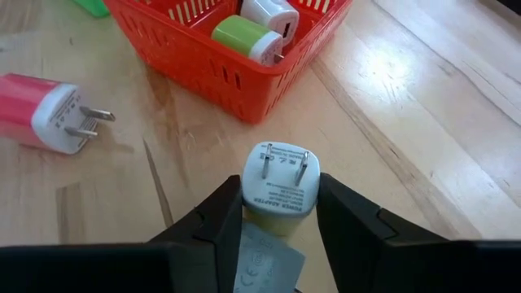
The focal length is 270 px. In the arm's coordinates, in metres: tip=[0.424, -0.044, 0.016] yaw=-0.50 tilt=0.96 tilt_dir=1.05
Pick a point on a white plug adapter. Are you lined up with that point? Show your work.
White plug adapter: pixel (280, 179)
Going straight down, the gripper lands at: (286, 191)
Error right in the picture ≈ -0.004 m
Error up in the picture ≈ 0.000 m
Picture right, in the arm's axes = (cos(yaw), sin(yaw)) = (cos(-0.50), sin(-0.50)) = (0.878, -0.479)
Picture up, in the arm's axes = (-sin(yaw), cos(yaw)) = (0.479, 0.878)
Move = error right * picture right + error up * picture up = -0.004 * (0.878, -0.479) + 0.000 * (0.479, 0.878) = (-0.004, 0.002) m
New position = tip + move = (0.424, -0.044) + (-0.004, 0.002) = (0.420, -0.042) m
Length of the move = sqrt((-0.004)^2 + 0.002^2) = 0.004 m
Lined up (within 0.02 m)? 0.004 < 0.02, so yes
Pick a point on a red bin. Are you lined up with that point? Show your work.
Red bin: pixel (220, 49)
Going straight down, the gripper lands at: (286, 191)
Error right in the picture ≈ -0.029 m
Error up in the picture ≈ 0.050 m
Picture right, in the arm's axes = (cos(yaw), sin(yaw)) = (cos(-0.50), sin(-0.50)) = (0.878, -0.479)
Picture up, in the arm's axes = (-sin(yaw), cos(yaw)) = (0.479, 0.878)
Move = error right * picture right + error up * picture up = -0.029 * (0.878, -0.479) + 0.050 * (0.479, 0.878) = (-0.002, 0.058) m
New position = tip + move = (0.424, -0.044) + (-0.002, 0.058) = (0.422, 0.014) m
Length of the move = sqrt((-0.002)^2 + 0.058^2) = 0.058 m
Lined up (within 0.02 m)? 0.058 >= 0.02, so no
